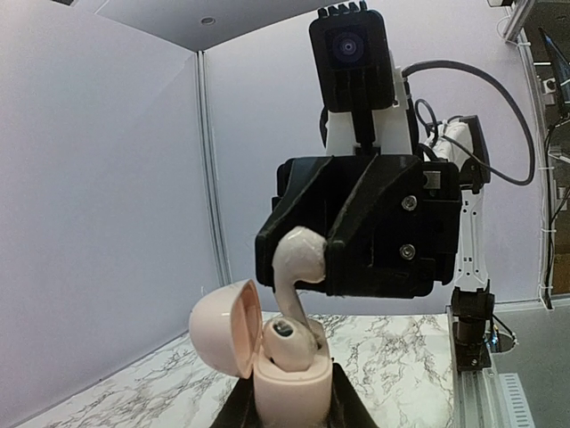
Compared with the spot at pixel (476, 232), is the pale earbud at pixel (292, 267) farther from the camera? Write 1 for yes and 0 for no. 0
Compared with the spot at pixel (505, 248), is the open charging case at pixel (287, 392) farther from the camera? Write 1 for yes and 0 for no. 0
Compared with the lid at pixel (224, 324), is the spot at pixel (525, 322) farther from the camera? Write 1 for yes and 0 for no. 1
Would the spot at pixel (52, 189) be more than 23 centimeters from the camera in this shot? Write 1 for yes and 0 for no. 1
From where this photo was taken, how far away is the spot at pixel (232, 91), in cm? approximately 95.0 centimeters
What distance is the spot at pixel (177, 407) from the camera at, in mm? approximately 459 millimeters
